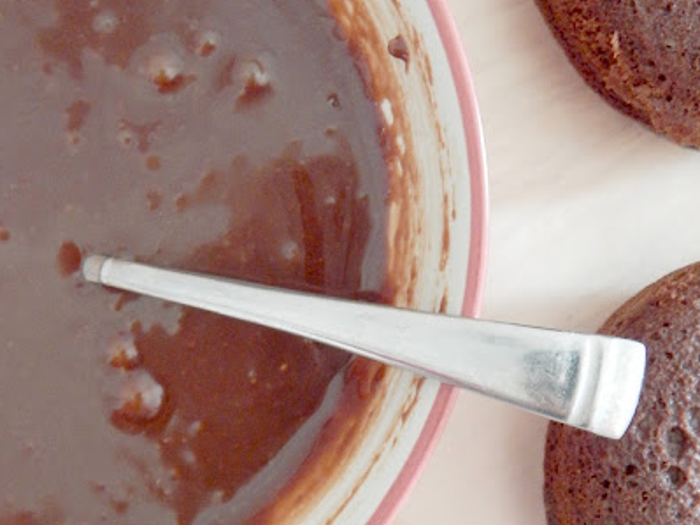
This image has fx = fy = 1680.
How much distance separates the camera from point x=142, y=125? Round it.
Answer: approx. 34 cm
How far are the metal spoon @ x=425, y=345 and point x=565, y=202 from each other? Round it.
Answer: approx. 9 cm
how much deeper in the frame is point x=571, y=494 than the metal spoon @ x=425, y=345
Round it.
Answer: approx. 7 cm
